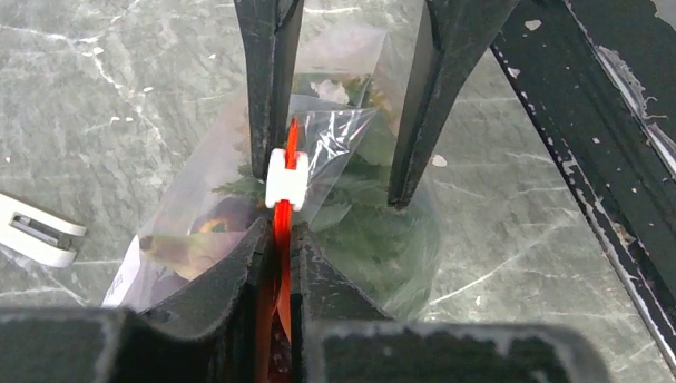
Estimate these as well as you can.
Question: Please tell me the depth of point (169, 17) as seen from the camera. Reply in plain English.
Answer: Estimated at 0.436 meters.

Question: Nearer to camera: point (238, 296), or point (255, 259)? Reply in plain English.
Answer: It looks like point (238, 296) is nearer.

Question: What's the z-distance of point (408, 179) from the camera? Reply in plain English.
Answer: I'd estimate 0.151 meters.

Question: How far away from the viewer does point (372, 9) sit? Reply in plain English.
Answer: Looks like 0.403 meters.

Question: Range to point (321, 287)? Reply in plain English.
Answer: That's 0.093 meters.

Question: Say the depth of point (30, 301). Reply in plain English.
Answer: It's roughly 0.395 meters from the lens.

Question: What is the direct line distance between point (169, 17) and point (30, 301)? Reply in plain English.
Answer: ~0.282 meters

